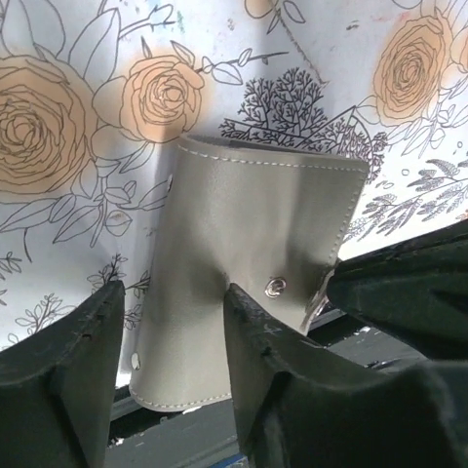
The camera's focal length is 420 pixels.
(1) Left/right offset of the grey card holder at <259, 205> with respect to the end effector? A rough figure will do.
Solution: 0.03 m right
